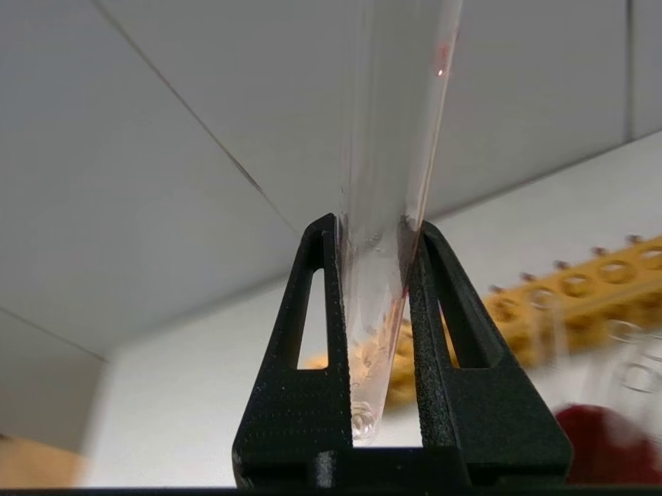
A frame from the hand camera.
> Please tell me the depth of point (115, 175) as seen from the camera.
The depth is 49.5cm.
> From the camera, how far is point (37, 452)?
Looks like 187.0cm.
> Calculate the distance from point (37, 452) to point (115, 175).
~192.8cm
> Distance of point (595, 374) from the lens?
Roughly 39.2cm from the viewpoint.
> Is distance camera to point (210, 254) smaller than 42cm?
nope
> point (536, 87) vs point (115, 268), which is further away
Point (115, 268) is further.
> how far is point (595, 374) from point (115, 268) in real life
They're about 56.9cm apart.
